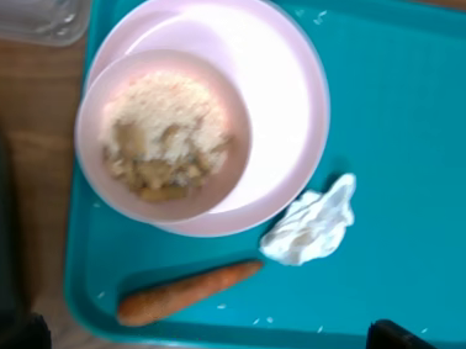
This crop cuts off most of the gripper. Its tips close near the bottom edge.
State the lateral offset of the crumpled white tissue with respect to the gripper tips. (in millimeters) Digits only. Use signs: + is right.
86

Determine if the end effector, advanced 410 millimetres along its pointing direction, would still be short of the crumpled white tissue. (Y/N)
N

